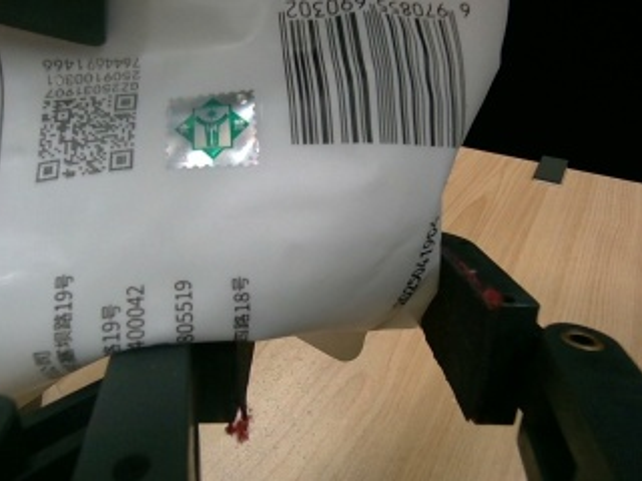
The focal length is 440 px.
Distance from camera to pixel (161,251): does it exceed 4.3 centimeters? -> yes
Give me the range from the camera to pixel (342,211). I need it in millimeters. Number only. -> 62
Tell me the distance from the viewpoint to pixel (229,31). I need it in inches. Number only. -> 2.4
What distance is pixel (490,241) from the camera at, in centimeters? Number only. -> 28.7
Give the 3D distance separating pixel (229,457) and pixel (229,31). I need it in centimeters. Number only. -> 16.3
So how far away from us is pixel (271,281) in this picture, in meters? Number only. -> 0.060
